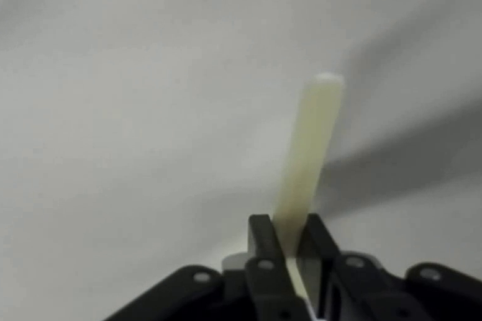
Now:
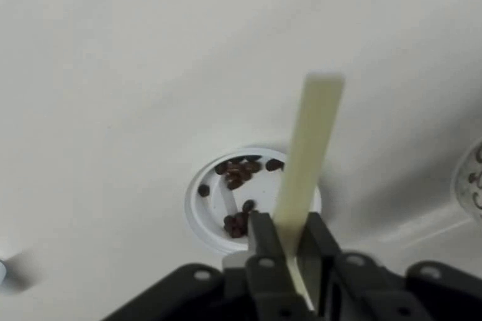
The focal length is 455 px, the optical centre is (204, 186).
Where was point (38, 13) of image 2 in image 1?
out of view
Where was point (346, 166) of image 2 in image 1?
hidden
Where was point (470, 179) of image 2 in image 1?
out of view
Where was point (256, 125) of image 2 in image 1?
hidden
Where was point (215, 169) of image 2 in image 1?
hidden
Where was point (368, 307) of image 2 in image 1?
on the gripper
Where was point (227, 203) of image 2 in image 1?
out of view
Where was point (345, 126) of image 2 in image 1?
hidden
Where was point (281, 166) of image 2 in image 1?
hidden
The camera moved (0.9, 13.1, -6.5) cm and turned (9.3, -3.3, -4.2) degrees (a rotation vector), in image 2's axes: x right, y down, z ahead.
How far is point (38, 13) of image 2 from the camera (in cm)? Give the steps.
In image 1: out of view, so can't triangulate
Estimated depth: about 26.6 cm
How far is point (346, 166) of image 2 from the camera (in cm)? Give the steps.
In image 1: hidden, so can't triangulate
Estimated depth: about 31.3 cm
